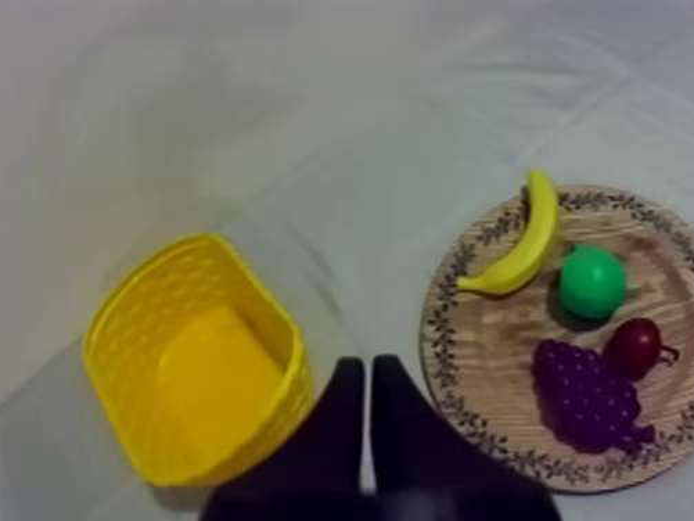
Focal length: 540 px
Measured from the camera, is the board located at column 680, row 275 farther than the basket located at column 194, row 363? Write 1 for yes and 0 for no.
0
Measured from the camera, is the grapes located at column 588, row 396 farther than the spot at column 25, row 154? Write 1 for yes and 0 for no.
0
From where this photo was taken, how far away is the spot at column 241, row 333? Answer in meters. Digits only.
0.586
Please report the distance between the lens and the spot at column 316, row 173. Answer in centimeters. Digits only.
68.9
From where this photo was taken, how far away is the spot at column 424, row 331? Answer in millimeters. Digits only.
520
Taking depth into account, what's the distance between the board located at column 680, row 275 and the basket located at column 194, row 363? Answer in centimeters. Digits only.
53.3
